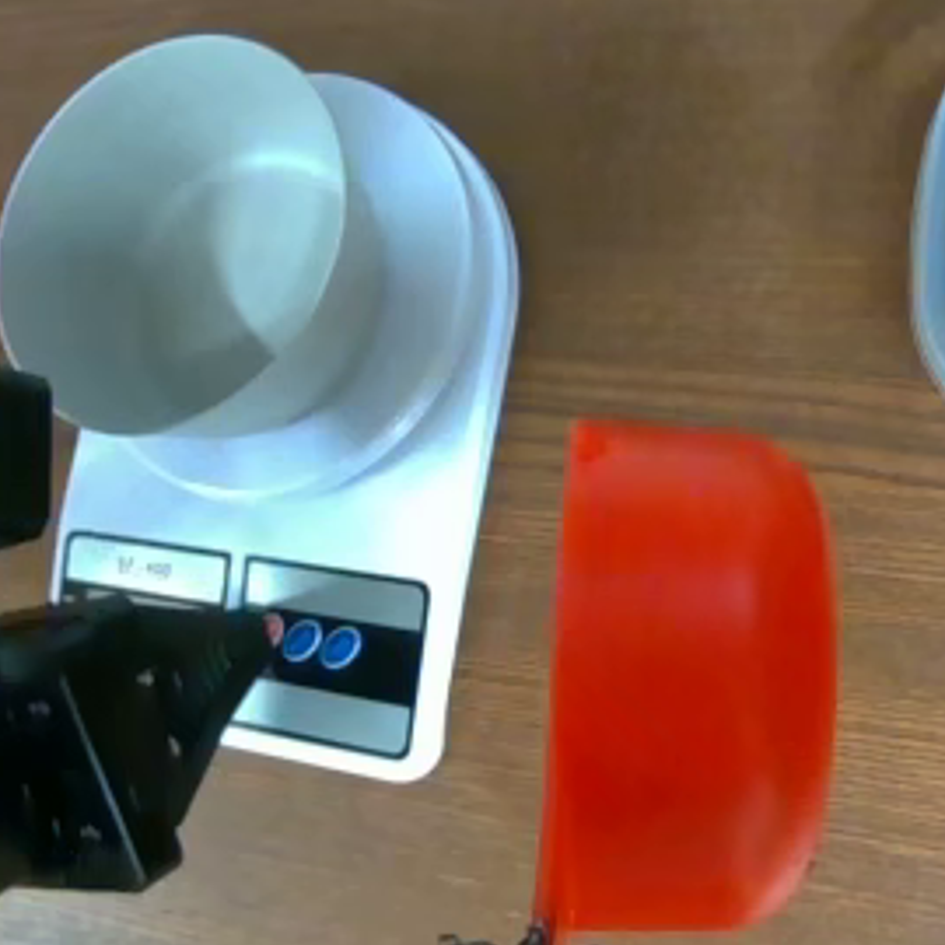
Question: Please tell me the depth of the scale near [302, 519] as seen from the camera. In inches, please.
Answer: 14.4 in

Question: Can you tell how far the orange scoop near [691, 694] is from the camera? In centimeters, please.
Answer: 9.4 cm

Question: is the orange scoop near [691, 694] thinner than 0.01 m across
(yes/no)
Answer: no

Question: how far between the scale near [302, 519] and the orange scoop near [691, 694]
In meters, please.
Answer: 0.289 m

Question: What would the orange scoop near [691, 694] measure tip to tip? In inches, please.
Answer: 1.8 in

